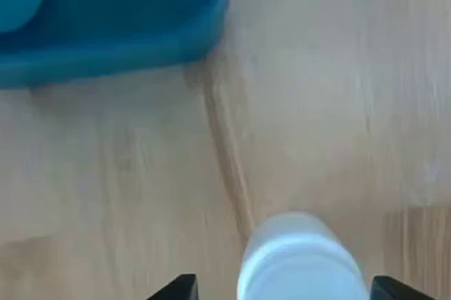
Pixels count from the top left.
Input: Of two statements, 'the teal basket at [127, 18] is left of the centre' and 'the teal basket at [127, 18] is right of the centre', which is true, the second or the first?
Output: the first
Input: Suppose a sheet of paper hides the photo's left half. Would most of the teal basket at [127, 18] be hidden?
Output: yes
